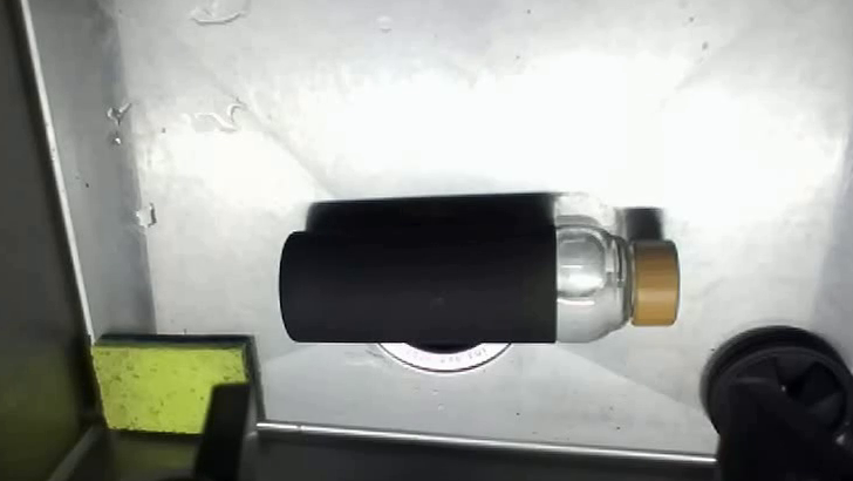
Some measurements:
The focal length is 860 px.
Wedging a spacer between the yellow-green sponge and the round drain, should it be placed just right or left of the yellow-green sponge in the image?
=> right
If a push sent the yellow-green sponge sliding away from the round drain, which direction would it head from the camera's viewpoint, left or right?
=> left
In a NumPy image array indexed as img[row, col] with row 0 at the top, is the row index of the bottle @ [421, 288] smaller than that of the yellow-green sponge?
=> yes
